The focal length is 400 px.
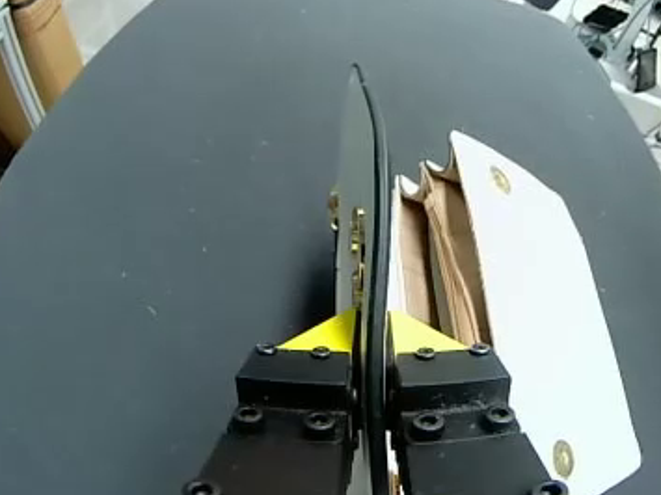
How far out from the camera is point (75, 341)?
21.8 centimetres

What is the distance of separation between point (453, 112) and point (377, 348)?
1.058 feet

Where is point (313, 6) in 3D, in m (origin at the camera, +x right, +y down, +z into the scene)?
(-0.029, -0.317, 0.454)

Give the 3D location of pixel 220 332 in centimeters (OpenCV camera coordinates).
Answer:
(-6.8, 5.4, 23.6)

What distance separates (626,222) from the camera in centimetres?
30.5

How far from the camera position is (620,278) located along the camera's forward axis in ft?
0.894

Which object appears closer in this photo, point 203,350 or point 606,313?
point 203,350

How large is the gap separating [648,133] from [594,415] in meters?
2.090

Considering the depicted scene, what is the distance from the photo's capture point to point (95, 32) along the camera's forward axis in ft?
5.831

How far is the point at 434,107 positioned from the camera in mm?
361

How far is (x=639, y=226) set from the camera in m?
0.303

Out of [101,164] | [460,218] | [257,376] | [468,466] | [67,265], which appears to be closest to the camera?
[468,466]

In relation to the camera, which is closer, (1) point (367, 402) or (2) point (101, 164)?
(1) point (367, 402)

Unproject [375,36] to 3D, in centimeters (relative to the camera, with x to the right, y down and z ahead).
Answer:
(5.1, -25.3, 42.3)

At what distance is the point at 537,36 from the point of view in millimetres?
485

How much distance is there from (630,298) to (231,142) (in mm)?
365

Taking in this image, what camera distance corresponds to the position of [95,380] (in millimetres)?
208

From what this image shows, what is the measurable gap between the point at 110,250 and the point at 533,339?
0.870 feet

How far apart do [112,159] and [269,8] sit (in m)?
0.301

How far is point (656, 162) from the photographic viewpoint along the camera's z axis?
35.8 cm

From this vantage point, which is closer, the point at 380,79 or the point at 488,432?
the point at 488,432

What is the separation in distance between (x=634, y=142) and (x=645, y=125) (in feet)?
5.376

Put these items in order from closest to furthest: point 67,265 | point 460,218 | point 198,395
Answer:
point 460,218 → point 198,395 → point 67,265
